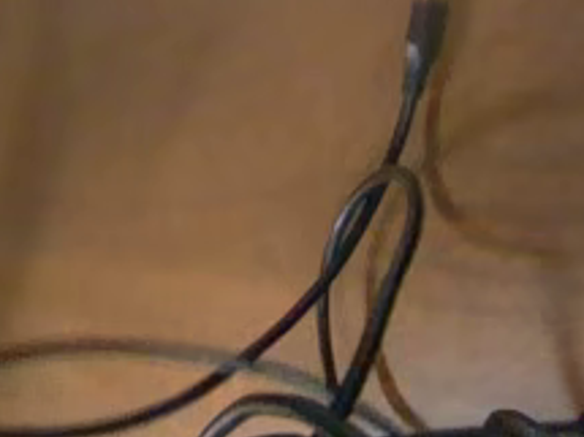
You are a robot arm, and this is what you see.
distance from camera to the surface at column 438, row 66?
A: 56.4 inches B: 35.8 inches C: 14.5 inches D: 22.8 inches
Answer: C
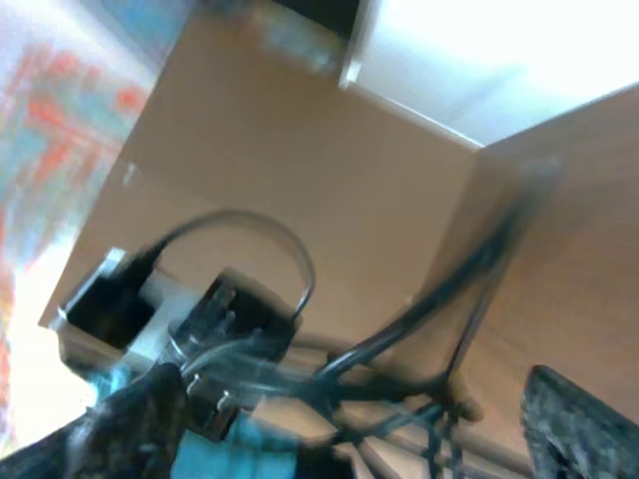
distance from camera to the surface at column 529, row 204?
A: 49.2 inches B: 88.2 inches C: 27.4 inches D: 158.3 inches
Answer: C
